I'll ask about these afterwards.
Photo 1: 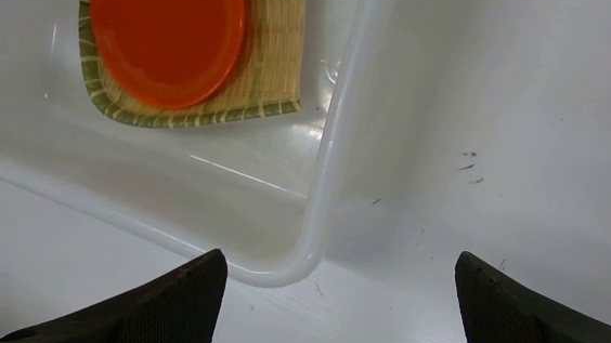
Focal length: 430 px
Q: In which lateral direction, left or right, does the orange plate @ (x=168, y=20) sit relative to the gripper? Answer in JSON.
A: {"result": "left"}
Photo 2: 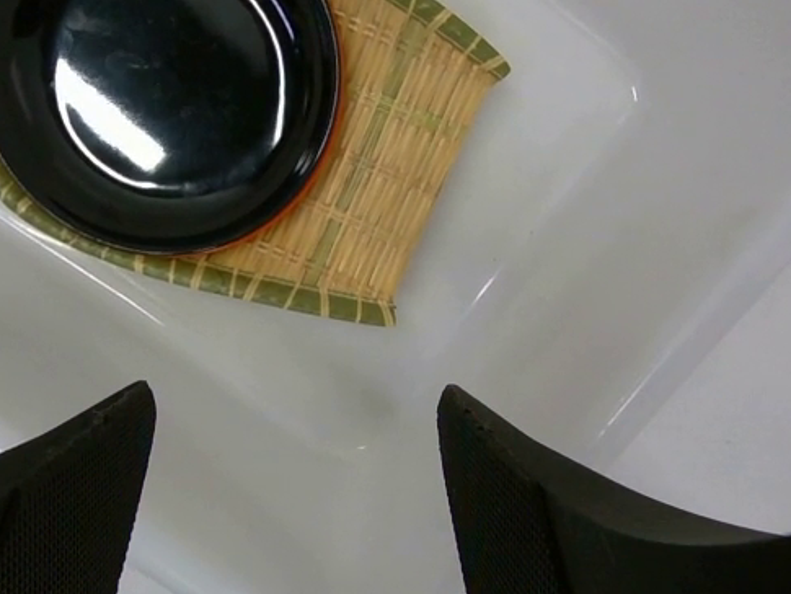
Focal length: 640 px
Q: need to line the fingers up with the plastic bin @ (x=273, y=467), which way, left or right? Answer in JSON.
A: {"result": "left"}
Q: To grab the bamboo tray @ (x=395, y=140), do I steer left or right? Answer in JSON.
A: {"result": "right"}
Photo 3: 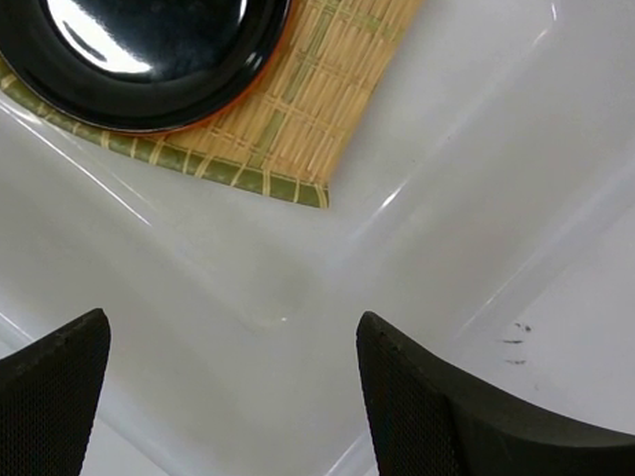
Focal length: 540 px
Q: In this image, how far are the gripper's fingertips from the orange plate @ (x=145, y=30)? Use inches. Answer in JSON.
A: {"result_in": 6.7}
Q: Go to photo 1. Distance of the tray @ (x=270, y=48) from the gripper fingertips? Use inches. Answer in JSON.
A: {"result_in": 10.0}
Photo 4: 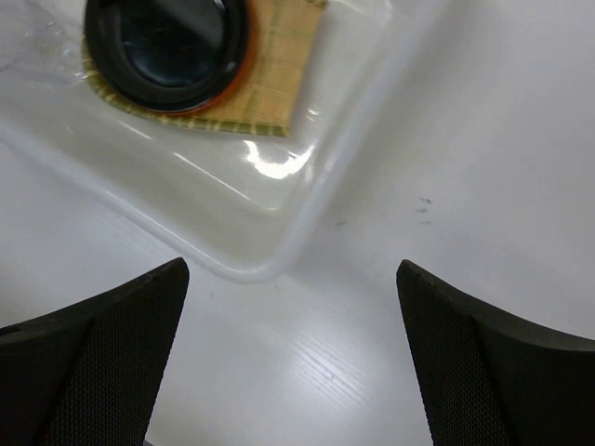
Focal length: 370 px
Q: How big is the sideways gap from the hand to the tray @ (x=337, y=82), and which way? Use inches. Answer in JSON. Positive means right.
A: {"right_in": 1.4}
